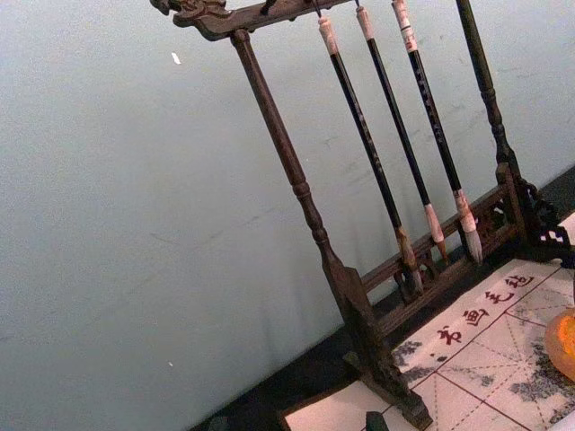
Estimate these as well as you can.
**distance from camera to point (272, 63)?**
~36.1cm

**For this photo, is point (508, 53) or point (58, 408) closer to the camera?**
Point (58, 408)

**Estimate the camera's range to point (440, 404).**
~25.4cm

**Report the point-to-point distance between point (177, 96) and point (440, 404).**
~34.0cm

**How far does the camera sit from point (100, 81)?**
~31.3cm

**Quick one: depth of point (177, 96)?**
~33.6cm

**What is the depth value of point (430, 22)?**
~41.5cm

